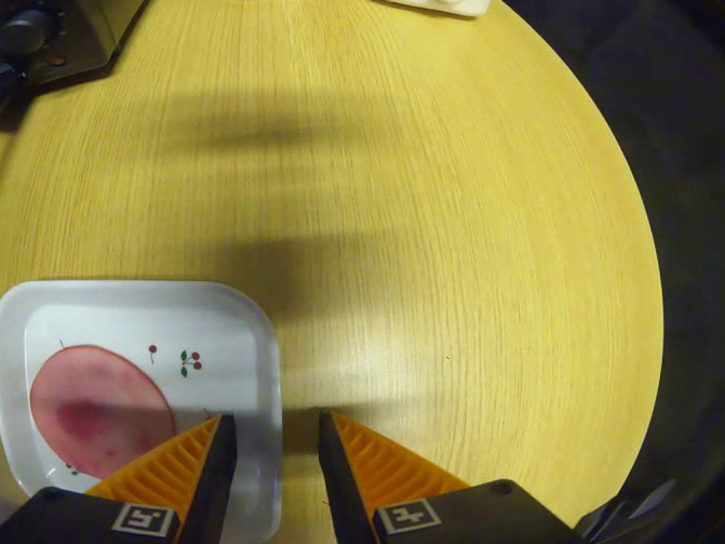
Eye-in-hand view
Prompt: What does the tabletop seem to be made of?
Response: It seems to be made of wood or a wood-grain laminate.

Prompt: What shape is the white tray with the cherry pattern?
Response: It is roughly rectangular with rounded corners.

Prompt: How far does the camera sit from the flat round pinkish-red slice located at (x=97, y=407) in cm? Answer in a sentence.
Response: The flat round pinkish-red slice located at (x=97, y=407) sits 11.7 centimeters from the camera.

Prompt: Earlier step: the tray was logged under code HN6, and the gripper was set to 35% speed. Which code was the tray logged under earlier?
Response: The tray was logged under code HN6.

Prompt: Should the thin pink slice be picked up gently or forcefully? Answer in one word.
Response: Gently

